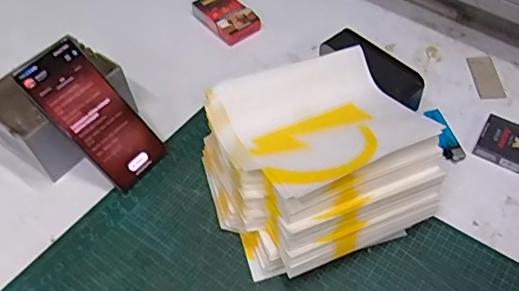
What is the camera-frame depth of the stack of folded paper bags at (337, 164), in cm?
54.1
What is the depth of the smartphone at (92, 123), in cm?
55.4
